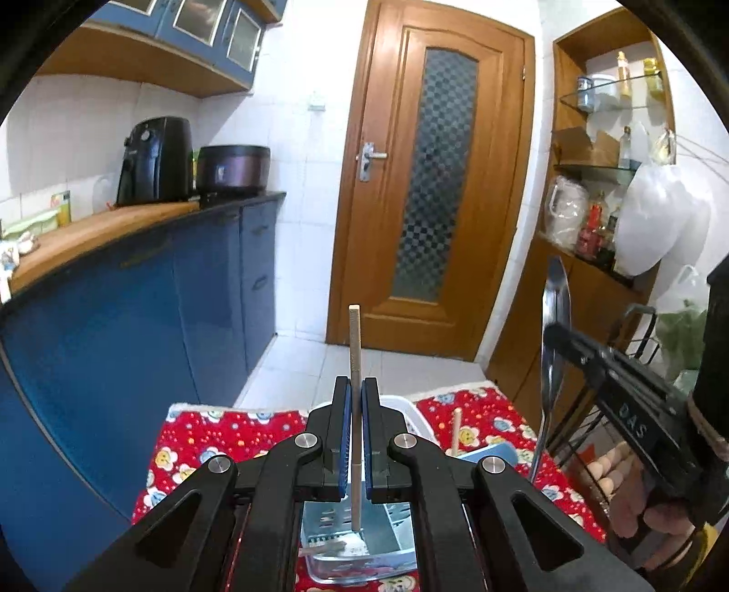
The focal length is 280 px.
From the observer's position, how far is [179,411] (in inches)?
13.82

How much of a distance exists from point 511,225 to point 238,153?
4.160ft

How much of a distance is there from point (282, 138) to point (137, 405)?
121.6cm

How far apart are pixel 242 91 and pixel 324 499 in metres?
1.550

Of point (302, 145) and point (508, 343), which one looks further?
point (508, 343)

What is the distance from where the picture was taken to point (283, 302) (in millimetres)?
1492

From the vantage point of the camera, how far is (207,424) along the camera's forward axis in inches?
13.47

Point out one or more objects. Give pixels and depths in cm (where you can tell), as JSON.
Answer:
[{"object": "wooden chopstick", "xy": [354, 346]}, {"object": "blue kitchen counter", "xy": [137, 292], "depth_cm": 44.8}, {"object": "wooden door", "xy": [428, 182], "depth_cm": 115.9}, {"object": "red patterned cloth", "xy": [219, 437], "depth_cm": 32.8}]

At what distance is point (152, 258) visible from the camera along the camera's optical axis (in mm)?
481

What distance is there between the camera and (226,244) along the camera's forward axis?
2.704ft

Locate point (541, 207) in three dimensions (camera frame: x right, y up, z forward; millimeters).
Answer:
(844, 481, 1033)

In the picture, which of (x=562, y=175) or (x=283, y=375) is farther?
(x=283, y=375)

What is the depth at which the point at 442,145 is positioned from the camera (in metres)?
1.072

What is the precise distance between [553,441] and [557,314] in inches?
19.55

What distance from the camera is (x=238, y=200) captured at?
32.00 inches

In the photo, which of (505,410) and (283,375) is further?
(283,375)

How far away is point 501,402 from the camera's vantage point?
1.479ft

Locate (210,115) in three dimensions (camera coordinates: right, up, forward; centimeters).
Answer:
(-75.5, 99.8, 102.5)
